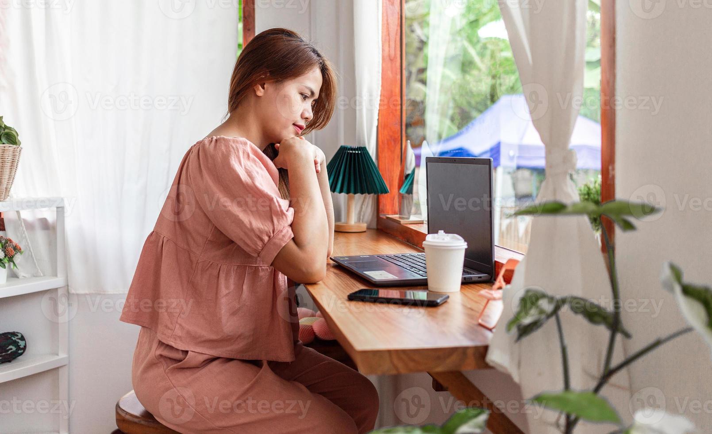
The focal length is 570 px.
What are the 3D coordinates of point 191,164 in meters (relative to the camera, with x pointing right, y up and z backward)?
(-0.34, 0.11, -1.19)

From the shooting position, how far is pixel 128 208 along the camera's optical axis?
2.32 meters

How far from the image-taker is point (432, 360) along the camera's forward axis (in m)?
0.75

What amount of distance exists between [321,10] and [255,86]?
1298mm

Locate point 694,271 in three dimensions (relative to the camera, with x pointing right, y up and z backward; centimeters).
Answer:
(43, -7, -73)

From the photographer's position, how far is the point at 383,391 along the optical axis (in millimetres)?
2035

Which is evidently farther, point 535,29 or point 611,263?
point 535,29

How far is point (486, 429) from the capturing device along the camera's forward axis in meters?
1.33

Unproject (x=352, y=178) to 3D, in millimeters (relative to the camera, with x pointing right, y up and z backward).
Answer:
(-15, 143, -2131)

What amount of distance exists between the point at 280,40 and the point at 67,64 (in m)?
1.27

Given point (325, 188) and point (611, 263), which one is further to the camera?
point (325, 188)

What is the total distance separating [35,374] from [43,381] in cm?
4

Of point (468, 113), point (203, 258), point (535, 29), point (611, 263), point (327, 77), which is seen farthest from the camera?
point (468, 113)

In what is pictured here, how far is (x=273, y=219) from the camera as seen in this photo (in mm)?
1079

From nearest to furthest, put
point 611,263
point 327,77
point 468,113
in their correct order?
1. point 611,263
2. point 327,77
3. point 468,113

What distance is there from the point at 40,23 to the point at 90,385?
1451mm

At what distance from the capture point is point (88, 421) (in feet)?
7.76

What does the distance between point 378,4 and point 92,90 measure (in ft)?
3.84

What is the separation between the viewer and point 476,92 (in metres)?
1.86

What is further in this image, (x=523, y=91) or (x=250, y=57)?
(x=250, y=57)

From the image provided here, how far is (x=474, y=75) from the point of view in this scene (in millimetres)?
1871

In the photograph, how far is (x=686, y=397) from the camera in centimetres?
74

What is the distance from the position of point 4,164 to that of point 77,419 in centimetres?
109
